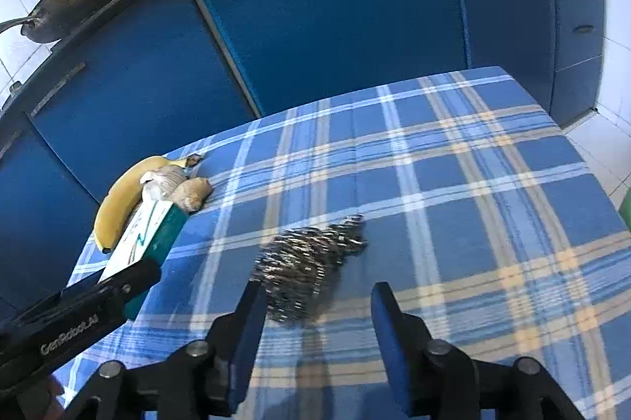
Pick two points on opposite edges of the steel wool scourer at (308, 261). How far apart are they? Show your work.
Physical size ~ 4.5 cm
Opposite edges: (276, 234), (333, 282)
Apparent size = sqrt((333 - 276)**2 + (282 - 234)**2) = 75 px
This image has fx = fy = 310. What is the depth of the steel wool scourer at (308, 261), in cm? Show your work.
Distance from the camera = focal length * physical size / apparent size = 310 * 4.5 / 75 = 18.6 cm
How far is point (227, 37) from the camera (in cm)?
41.5
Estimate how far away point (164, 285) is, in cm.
22.7
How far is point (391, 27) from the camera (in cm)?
48.1
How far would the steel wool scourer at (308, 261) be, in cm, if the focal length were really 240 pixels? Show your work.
Distance from the camera = focal length * physical size / apparent size = 240 * 4.5 / 75 = 14.4 cm
